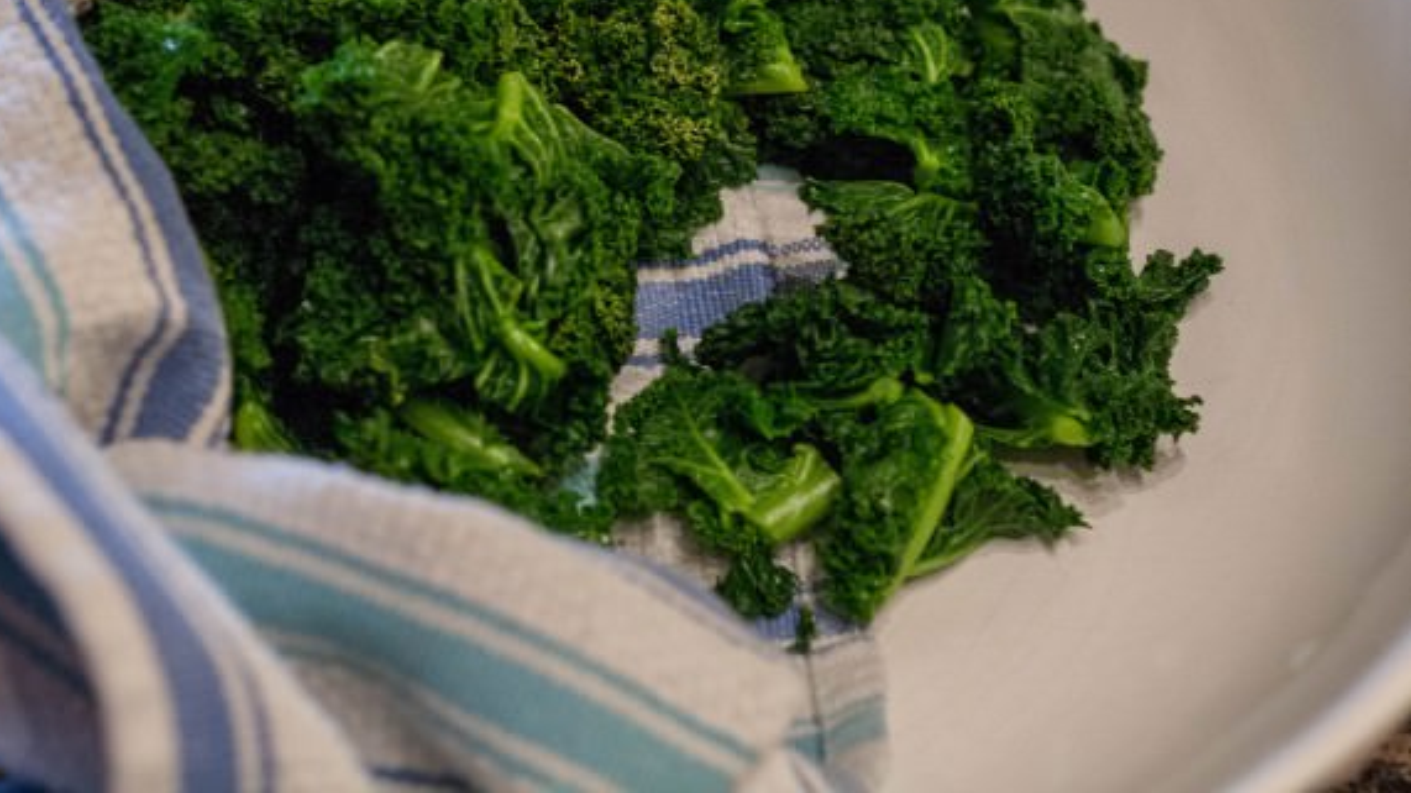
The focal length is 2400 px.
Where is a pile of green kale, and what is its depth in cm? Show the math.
Pixel: (601, 134)
Endpoints: (97, 16), (1175, 342)
Span in pixels = √((1175 − 97)² + (342 − 16)²) = 1126 px
True span ≈ 22.0 cm
Depth = focal length × true span / span in pixels = 2400 × 22.0 / 1126 = 46.9 cm
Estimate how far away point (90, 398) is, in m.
0.414
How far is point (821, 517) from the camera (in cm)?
45.9
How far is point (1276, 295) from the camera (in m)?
0.510
